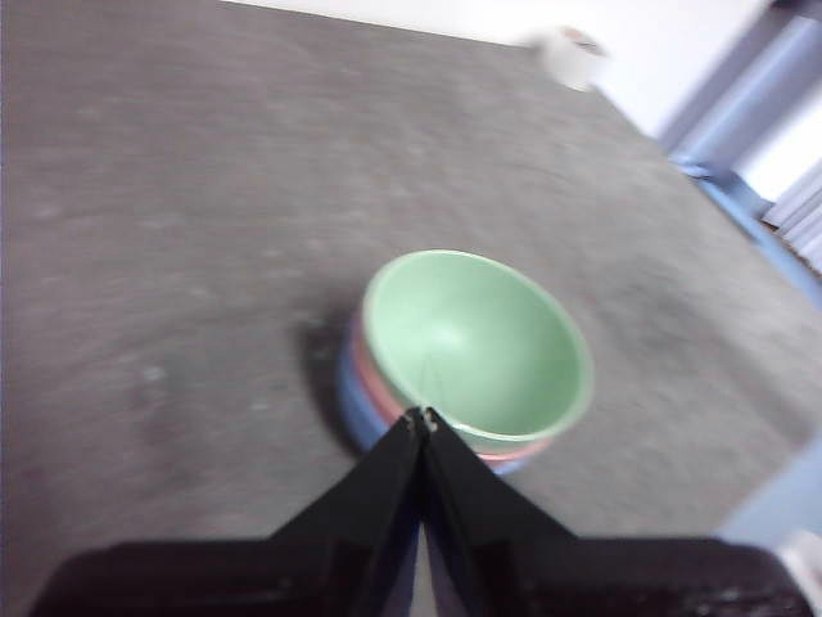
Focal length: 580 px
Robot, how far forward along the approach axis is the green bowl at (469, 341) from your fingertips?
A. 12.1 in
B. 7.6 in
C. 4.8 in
A. 12.1 in
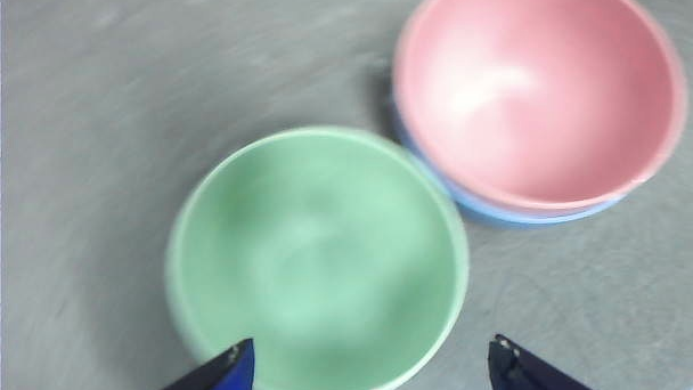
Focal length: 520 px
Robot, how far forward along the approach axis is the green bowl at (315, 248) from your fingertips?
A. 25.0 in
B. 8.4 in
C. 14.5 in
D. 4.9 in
B. 8.4 in
